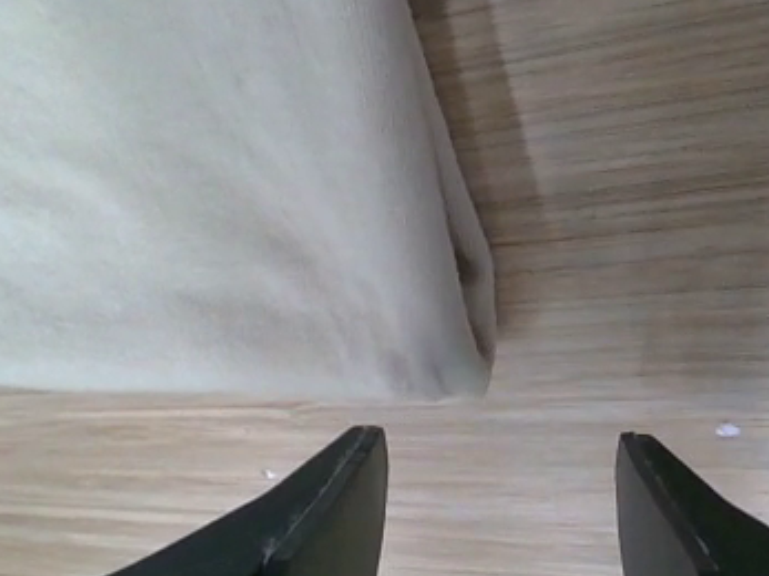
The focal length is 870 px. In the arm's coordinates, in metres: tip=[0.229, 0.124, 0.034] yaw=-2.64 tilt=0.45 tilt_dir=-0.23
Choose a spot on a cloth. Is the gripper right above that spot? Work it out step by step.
Cloth: pixel (127, 145)
Spot straight below the gripper: (540, 372)
Gap right in the image ≈ -0.085 m
Gap up in the image ≈ 0.036 m
Image right, in the arm's axes = (cos(yaw), sin(yaw)) = (cos(-2.64), sin(-2.64)) = (-0.877, -0.481)
Image up, in the arm's axes = (-sin(yaw), cos(yaw)) = (0.481, -0.877)
Move = gap right × image right + gap up × image up = -0.085 × (-0.877, -0.481) + 0.036 × (0.481, -0.877) = (0.092, 0.009) m
New position = tip + move = (0.229, 0.124) + (0.092, 0.009) = (0.321, 0.133) m
Distance to move = √(0.092² + 0.009²) = 0.092 m
Lined up (within 0.02 m)? 0.092 ≥ 0.02, so no
